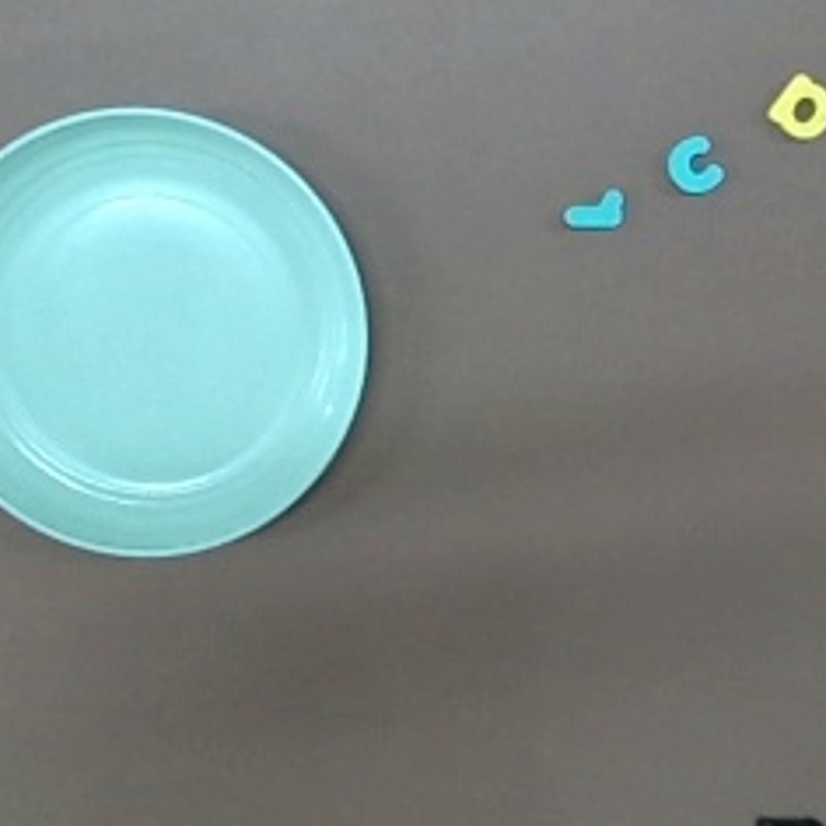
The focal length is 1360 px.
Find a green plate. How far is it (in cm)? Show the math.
Position in the image: (141, 330)
Edges: (140, 110), (140, 554)
Apparent size = 554 − 110 = 444 px
True size ≈ 19.8 cm
Depth = focal length × true size / apparent size = 1360 × 19.8 / 444 = 60.6 cm
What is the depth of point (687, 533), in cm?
63.3
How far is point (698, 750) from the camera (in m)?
0.648
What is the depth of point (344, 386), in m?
0.600
